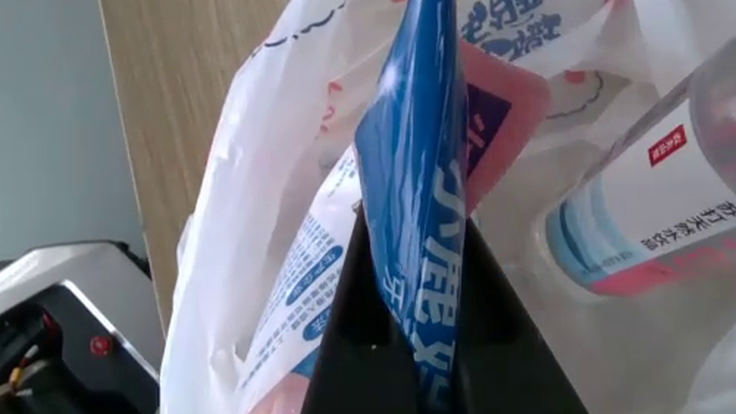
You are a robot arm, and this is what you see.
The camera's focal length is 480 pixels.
Question: What is the depth value of the packet at [415, 240] (cm)?
Answer: 9.0 cm

Question: Is the surface at [338, 49] more distant from the camera than 49 cm? Reply YES or NO.
Answer: NO

Question: what is distance of the surface at [459, 344] to the camera
Use cm.
Answer: 8.7 cm

Question: How far apart, point to point, are the surface at [462, 372] and the packet at [415, 240] (cm)?
Answer: 2.5 cm

Question: Verify: the surface at [334, 218] has smaller depth from the camera than the surface at [462, 372]. Reply YES or NO.
Answer: NO

Question: Tell me the distance between the camera and the surface at [419, 367]. Use cm.
Answer: 8.6 cm

Question: What's the z-distance of the surface at [319, 225] from the camera (cm)?
Answer: 13.4 cm

Question: How far away does the surface at [456, 129] sit from the point where this was shot (cm)?
Answer: 9.2 cm

